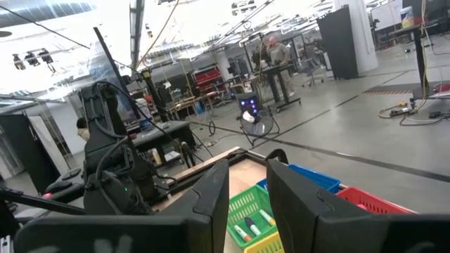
[request] To line up with the yellow marker seen at [266, 216], does the gripper go right or left?
a: left
b: right
[reply] b: right
[request] Would the fingertips stop short of the yellow marker seen at [266, 216] with the gripper advancing 200 mm?
a: Yes
b: No
[reply] a: Yes
[request] Which way should the gripper move sideways to line up with the green tray seen at [250, 201], left or right?
a: right
b: left
[reply] a: right
[request] Considering only vertical motion in the image, which direction moves the gripper toward the yellow marker seen at [266, 216]?
a: up
b: down
[reply] b: down
